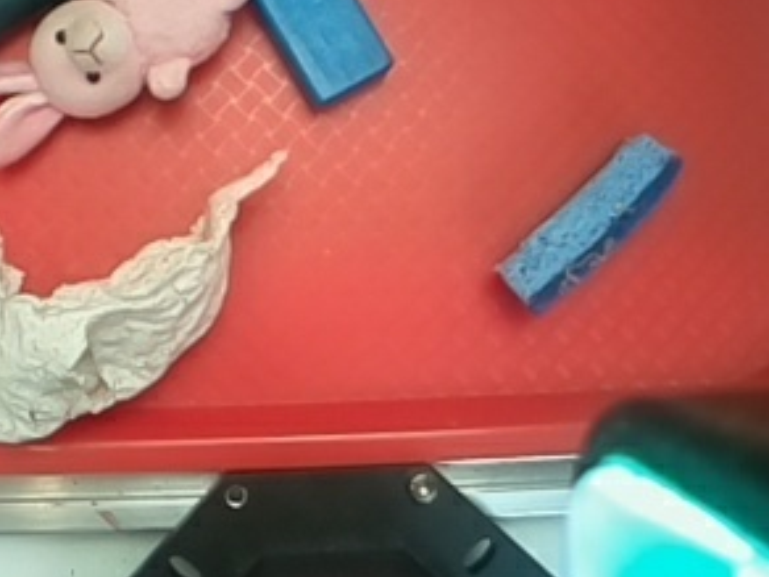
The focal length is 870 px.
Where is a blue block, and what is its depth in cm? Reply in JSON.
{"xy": [322, 6], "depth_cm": 29.1}
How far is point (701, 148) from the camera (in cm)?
30.3
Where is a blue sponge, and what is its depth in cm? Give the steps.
Pixel: (591, 219)
Endpoints: (516, 298), (665, 149)
Span in pixels = √((665 − 516)² + (298 − 149)²) = 211 px
Real span ≈ 6.9 cm
Depth = focal length × real span ÷ span in pixels = 870 × 6.9 ÷ 211 = 28.5 cm
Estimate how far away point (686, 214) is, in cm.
30.0
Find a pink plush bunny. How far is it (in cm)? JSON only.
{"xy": [114, 35], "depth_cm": 27.8}
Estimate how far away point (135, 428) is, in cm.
28.4
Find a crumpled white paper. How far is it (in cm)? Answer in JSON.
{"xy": [43, 330], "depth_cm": 26.8}
